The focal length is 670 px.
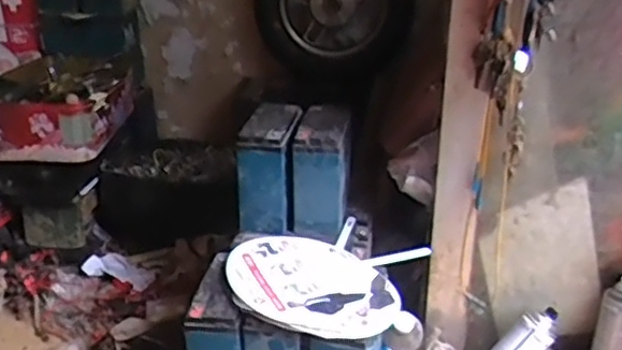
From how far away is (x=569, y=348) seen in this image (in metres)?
1.13

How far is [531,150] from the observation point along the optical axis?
3.352 feet

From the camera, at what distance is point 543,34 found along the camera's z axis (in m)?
0.91

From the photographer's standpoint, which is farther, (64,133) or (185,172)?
(185,172)

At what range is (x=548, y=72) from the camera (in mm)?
966

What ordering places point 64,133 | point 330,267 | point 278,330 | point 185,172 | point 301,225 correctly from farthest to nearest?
point 185,172 → point 64,133 → point 301,225 → point 330,267 → point 278,330

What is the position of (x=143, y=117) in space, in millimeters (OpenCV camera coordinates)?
(-456, -156, 1835)

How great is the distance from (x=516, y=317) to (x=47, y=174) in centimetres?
98.3

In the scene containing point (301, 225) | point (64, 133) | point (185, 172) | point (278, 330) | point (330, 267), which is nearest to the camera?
point (278, 330)

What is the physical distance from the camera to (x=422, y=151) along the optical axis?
1.08 meters

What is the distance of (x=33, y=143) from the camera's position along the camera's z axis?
4.497ft

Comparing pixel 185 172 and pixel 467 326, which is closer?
pixel 467 326

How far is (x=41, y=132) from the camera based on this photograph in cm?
136.4

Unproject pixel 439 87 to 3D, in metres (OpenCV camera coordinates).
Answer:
(0.197, -0.134, 1.023)

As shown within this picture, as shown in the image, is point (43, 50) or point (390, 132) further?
point (43, 50)

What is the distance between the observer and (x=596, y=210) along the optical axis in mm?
1052

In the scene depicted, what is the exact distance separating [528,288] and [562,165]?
221 millimetres

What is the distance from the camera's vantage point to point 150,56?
1.90 meters

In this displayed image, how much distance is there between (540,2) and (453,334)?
56.6 centimetres

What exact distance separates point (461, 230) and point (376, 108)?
30.4 cm

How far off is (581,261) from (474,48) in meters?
0.44

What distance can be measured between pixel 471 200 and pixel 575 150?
173mm

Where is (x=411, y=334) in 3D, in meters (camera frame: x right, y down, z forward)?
(0.169, 0.266, 1.118)
